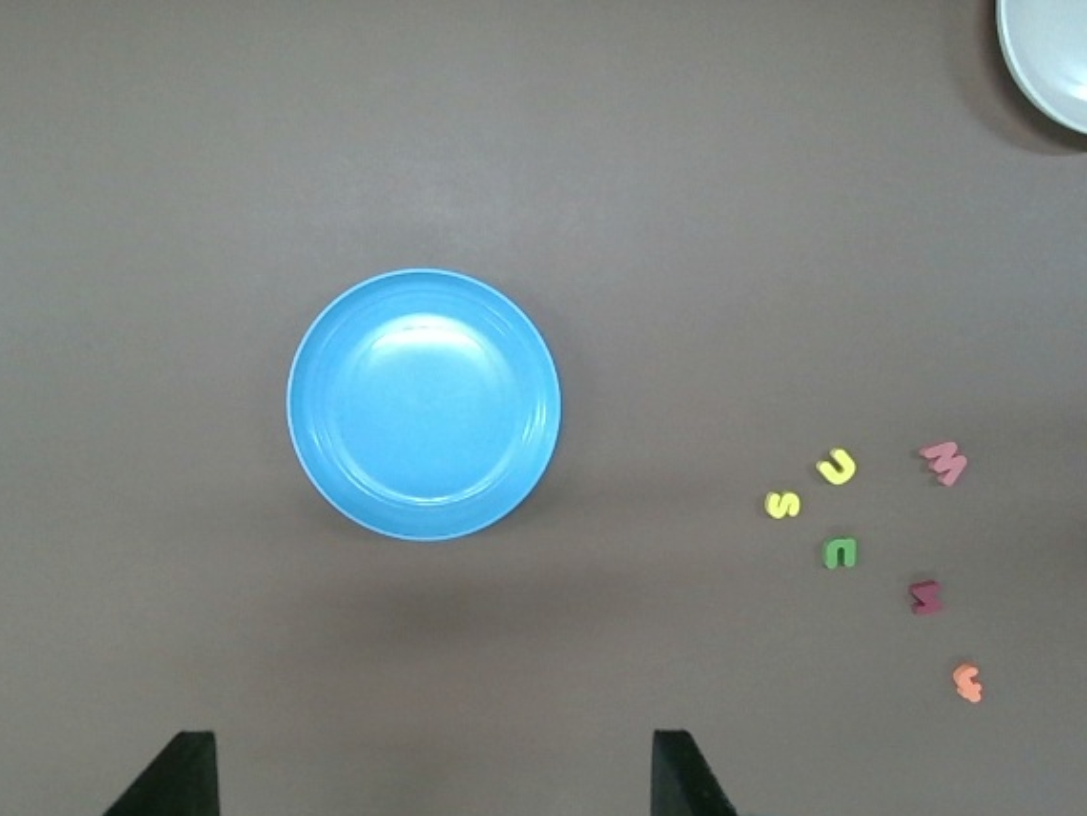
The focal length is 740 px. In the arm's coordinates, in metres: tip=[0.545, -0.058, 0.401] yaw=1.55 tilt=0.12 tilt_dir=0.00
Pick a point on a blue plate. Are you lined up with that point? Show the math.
Blue plate: at (424, 395)
Going straight down, the gripper lands at: (467, 440)
Gap right in the picture ≈ -0.032 m
Gap up in the picture ≈ 0.034 m
Picture right, in the arm's axes = (cos(yaw), sin(yaw)) = (cos(1.55), sin(1.55)) = (0.021, 1.000)
Picture up, in the arm's axes = (-sin(yaw), cos(yaw)) = (-1.000, 0.021)
Move = gap right × picture right + gap up × picture up = -0.032 × (0.021, 1.000) + 0.034 × (-1.000, 0.021) = (-0.035, -0.031) m
Goal = tip + move = (0.545, -0.058) + (-0.035, -0.031) = (0.510, -0.089) m
Distance to move = √((-0.035)² + (-0.031)²) = 0.047 m
Lined up (within 0.02 m)? 0.047 ≥ 0.02, so no
